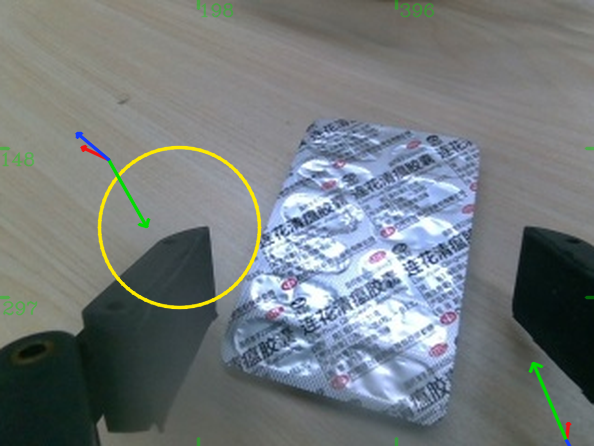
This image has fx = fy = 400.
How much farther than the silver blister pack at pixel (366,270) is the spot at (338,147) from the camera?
Around 2.4cm.
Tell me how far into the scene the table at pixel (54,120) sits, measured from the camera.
Around 17.4cm.
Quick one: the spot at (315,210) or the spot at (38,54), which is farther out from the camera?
The spot at (38,54).
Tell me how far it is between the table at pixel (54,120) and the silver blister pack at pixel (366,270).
Around 14.7cm.
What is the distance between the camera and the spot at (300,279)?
Around 11.0cm.
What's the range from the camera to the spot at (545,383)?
Around 9.7cm.
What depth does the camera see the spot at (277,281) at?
Around 11.1cm.
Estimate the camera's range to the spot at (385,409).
Around 9.4cm.
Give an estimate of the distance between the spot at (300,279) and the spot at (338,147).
Around 4.7cm.
